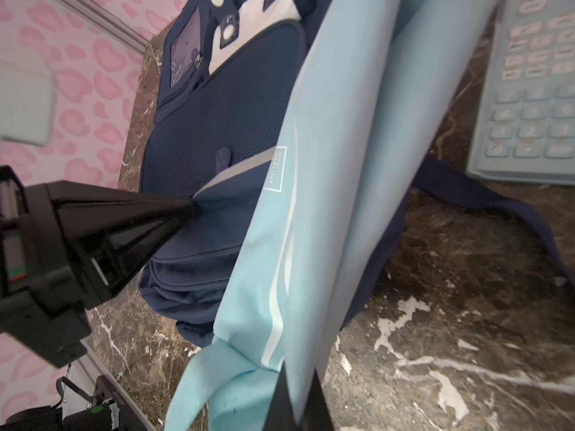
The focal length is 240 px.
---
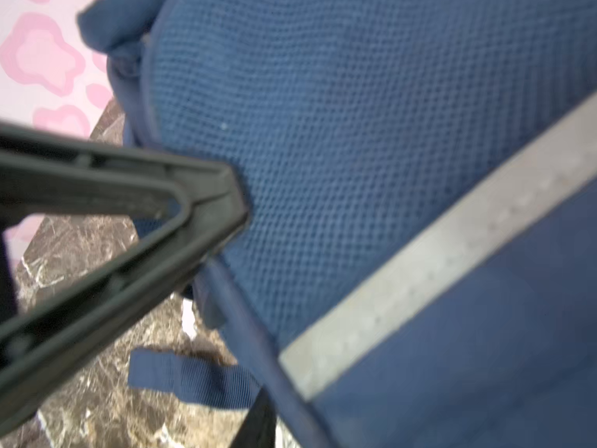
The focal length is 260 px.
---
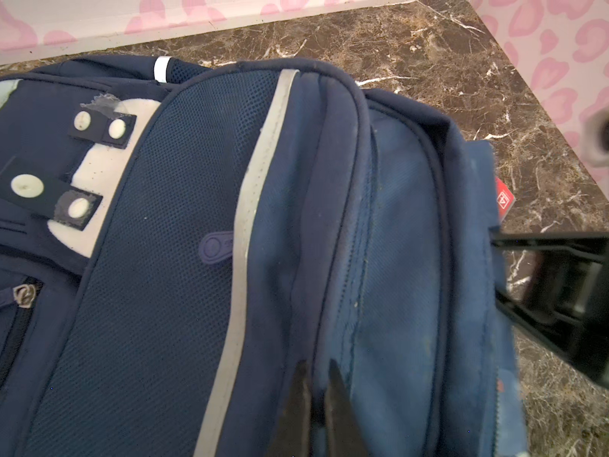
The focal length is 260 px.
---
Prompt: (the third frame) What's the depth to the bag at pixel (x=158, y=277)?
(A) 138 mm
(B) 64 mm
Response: A

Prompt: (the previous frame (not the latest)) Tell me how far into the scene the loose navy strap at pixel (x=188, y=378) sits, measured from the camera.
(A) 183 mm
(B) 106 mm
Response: A

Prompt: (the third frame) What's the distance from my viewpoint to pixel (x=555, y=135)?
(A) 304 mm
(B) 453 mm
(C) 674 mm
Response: B

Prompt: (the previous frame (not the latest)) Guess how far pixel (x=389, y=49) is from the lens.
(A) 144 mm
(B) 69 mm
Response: B

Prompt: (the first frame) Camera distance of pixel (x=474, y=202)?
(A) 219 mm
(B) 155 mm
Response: B

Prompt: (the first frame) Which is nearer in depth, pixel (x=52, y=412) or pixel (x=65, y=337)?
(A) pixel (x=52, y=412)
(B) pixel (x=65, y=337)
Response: B

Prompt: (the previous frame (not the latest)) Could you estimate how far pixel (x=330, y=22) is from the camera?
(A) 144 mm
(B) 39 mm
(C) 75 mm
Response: C

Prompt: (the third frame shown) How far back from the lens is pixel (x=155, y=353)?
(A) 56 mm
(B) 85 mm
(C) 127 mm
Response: C

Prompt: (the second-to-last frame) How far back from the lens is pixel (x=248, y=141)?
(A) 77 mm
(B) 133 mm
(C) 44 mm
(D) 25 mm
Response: A

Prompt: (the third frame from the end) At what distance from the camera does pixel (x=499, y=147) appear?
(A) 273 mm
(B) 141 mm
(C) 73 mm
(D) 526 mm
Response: B

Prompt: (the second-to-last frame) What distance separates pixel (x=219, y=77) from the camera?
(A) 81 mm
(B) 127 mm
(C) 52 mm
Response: A

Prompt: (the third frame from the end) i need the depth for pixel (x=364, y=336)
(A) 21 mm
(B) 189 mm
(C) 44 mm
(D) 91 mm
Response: B

